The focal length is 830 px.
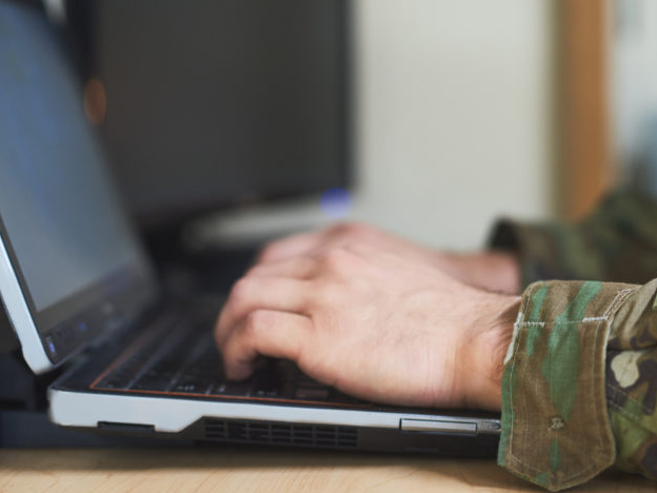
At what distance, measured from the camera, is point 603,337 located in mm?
434

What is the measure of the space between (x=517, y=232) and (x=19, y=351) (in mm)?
536

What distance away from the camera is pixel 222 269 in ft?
3.65

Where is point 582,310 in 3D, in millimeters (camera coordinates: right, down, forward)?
(141, 35, 450)

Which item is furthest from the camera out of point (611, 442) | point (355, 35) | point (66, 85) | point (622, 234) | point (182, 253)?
point (355, 35)

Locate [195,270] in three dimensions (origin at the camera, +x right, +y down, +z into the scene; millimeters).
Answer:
(-180, 32, 1134)

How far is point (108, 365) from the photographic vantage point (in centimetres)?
54

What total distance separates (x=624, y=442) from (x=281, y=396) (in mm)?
193

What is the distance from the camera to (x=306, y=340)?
0.49m

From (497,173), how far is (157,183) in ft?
2.72

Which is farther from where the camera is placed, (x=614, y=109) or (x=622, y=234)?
(x=614, y=109)

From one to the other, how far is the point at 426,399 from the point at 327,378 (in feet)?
0.19

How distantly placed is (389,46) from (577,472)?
4.19 ft

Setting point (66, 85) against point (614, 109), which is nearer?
point (66, 85)

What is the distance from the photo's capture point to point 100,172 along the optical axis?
813 mm

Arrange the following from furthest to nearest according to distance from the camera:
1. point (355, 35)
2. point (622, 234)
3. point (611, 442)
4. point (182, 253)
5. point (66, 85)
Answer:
point (355, 35), point (182, 253), point (622, 234), point (66, 85), point (611, 442)

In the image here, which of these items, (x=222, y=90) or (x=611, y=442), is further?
(x=222, y=90)

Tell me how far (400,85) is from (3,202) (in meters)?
1.18

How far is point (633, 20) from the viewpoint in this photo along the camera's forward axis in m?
2.07

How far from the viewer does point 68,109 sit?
30.5 inches

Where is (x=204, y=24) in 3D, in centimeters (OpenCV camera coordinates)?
(-15, -27, 102)

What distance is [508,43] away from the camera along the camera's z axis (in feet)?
5.20

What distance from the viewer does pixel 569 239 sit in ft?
2.99
